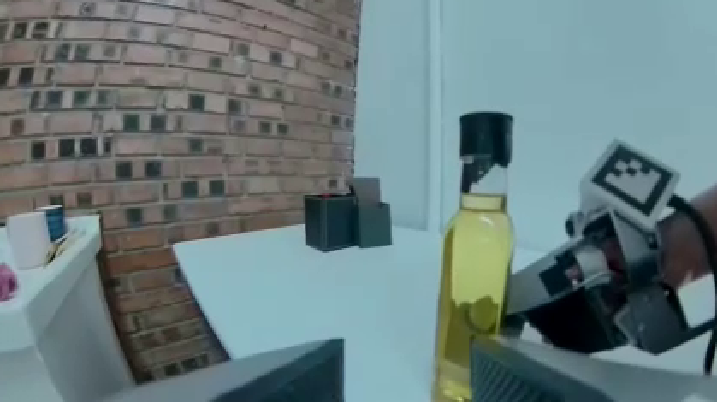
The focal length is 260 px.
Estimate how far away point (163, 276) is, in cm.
55.3
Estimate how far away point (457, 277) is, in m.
0.141
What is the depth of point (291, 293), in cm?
34.7
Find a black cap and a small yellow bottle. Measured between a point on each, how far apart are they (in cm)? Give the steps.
Black cap: pixel (483, 134), depth: about 12.7 cm
Small yellow bottle: pixel (479, 243), depth: about 13.3 cm
Offset in the image plane: about 5.7 cm
Depth offset = 13.3 - 12.7 = 0.6 cm
Straight-line distance = sqrt(offset in the image plane^2 + depth offset^2) = sqrt(5.7^2 + 0.6^2) = 5.7 cm
